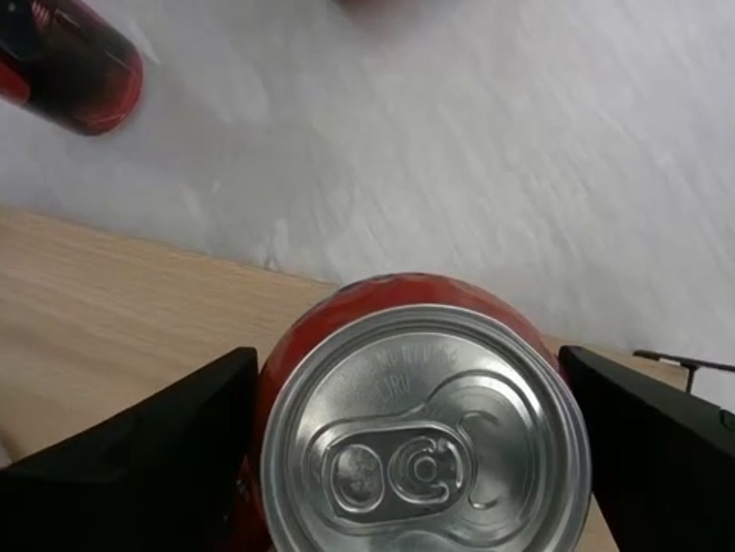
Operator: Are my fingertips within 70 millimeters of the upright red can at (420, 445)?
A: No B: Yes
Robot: B
